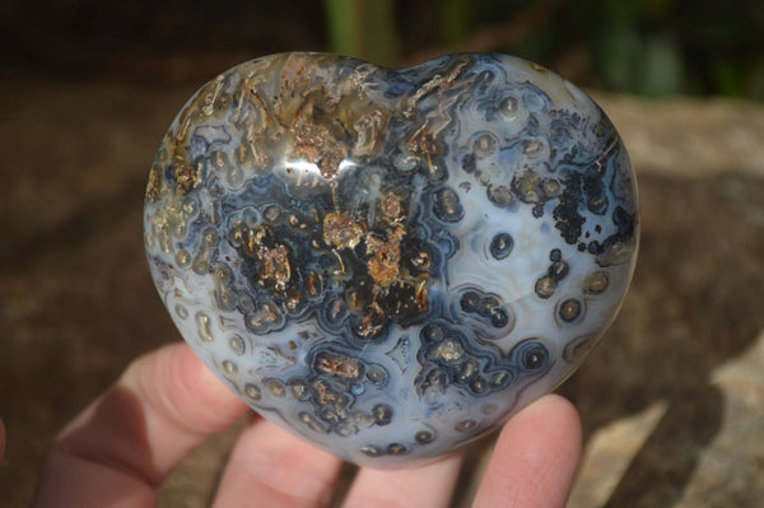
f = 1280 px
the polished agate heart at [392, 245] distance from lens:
24 centimetres
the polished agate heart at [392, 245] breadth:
9 centimetres
